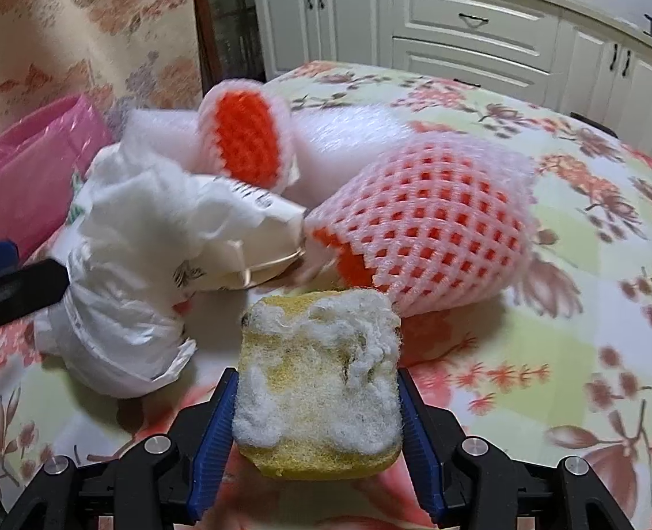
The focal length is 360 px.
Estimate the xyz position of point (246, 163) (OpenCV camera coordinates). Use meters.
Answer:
(-0.046, -0.061, 0.202)

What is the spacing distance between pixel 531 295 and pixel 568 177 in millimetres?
166

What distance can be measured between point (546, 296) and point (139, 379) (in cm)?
21.7

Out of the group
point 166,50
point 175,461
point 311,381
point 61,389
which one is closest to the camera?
point 175,461

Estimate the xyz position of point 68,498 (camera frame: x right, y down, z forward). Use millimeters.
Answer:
(-56, 50, 49)

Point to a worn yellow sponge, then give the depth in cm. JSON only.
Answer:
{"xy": [319, 389], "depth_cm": 10.5}

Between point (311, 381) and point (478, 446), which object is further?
point (311, 381)

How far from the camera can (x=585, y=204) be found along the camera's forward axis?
0.24 meters

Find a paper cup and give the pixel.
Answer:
(250,239)

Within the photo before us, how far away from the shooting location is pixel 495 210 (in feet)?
0.45

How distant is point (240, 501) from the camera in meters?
0.12

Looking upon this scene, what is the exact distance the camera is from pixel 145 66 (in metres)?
0.51

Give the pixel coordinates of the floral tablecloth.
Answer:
(630, 343)

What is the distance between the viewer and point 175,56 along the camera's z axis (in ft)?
1.81

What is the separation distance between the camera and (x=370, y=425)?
95mm

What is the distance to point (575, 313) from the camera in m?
0.17

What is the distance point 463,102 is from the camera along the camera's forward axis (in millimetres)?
371

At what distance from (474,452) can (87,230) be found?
15.7 cm

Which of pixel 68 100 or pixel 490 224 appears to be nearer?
pixel 490 224

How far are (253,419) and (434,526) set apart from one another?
0.09m
